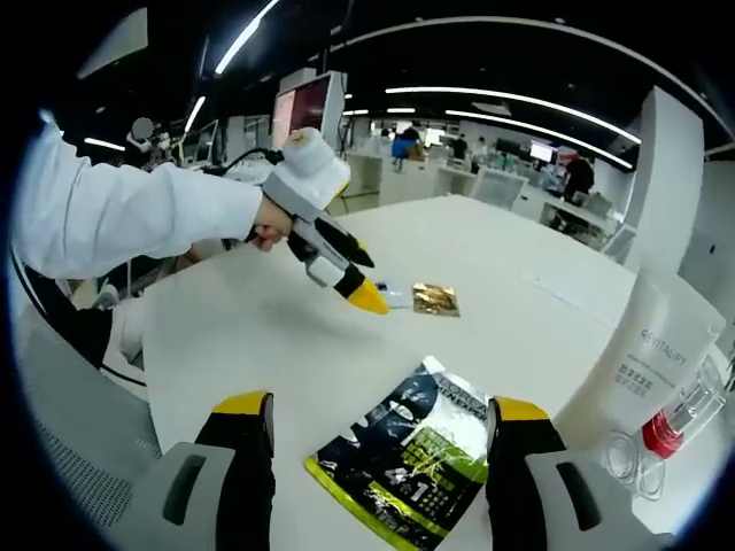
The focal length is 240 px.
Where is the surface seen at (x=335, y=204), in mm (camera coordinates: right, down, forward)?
(-661, -1165, 3306)

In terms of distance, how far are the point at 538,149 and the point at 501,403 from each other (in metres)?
5.045

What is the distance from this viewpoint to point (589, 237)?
2.227m

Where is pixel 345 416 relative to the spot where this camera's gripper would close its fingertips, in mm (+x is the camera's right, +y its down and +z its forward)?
(-43, 56, 58)

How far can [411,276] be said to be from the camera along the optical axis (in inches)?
15.19

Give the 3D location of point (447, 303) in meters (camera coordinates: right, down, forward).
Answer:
(0.091, 0.024, 0.330)

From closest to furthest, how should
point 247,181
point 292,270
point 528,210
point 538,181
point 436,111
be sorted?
1. point 292,270
2. point 247,181
3. point 528,210
4. point 538,181
5. point 436,111

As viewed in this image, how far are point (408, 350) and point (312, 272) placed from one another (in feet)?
0.426

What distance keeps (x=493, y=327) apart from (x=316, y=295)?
0.241 meters

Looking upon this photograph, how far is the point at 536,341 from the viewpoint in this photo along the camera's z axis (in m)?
0.274

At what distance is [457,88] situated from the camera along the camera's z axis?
3322mm

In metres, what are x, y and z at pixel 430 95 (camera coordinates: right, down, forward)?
(0.986, -3.933, 3.820)

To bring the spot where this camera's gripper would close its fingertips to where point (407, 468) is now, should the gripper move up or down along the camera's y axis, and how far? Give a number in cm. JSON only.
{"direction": "down", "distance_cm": 8.3}

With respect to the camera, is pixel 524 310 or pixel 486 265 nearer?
pixel 524 310

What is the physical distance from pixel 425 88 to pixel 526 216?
3711 millimetres

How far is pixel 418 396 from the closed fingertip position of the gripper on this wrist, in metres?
0.090

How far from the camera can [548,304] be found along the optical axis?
1.142 feet

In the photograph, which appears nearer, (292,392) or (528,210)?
(292,392)

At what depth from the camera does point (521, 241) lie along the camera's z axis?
59.8 centimetres

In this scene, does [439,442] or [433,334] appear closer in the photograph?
[439,442]

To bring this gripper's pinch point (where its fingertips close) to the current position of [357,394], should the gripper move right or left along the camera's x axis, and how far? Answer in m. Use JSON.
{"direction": "left", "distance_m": 0.033}

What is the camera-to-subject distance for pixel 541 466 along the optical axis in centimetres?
4.8

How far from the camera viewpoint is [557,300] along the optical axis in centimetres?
36.3

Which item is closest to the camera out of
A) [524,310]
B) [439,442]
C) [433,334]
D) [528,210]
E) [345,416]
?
[439,442]

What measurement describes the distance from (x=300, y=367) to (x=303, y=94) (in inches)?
25.65

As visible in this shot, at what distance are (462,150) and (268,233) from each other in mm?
4816

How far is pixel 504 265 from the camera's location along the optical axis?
45.3 centimetres
